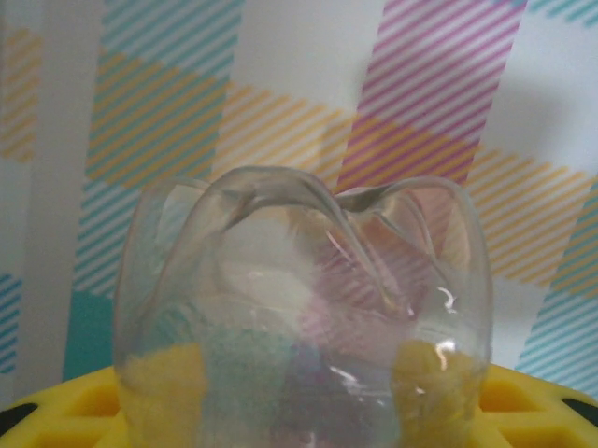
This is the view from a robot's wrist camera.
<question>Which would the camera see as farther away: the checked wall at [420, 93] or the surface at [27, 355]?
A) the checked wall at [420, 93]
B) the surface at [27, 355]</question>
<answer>B</answer>
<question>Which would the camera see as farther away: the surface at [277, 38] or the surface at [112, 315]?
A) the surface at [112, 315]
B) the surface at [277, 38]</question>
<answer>A</answer>
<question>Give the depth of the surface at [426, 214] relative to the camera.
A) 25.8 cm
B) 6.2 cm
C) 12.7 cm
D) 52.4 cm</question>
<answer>A</answer>
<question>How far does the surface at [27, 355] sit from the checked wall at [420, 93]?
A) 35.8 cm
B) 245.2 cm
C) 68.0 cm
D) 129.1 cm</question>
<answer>A</answer>
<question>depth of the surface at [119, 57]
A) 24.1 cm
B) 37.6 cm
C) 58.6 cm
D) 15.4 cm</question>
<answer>A</answer>
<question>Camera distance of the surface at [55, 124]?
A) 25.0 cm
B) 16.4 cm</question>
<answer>A</answer>
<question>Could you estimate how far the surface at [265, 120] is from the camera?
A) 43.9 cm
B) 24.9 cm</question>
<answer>B</answer>
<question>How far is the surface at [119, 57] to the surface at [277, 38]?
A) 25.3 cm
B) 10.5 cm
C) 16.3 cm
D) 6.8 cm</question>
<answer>B</answer>
